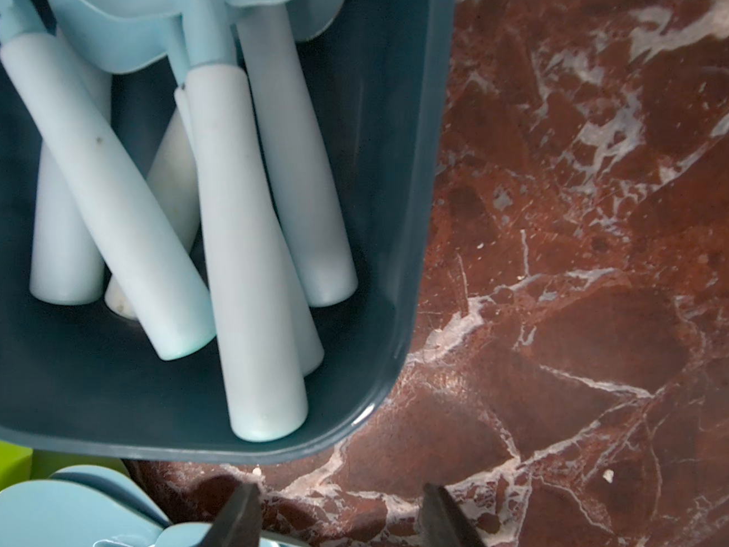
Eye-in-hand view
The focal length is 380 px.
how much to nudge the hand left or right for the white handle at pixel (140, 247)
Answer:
Left 67mm
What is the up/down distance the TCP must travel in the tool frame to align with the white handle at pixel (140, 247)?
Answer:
Up 43mm
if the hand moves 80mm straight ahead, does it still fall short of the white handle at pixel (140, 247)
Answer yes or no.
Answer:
No
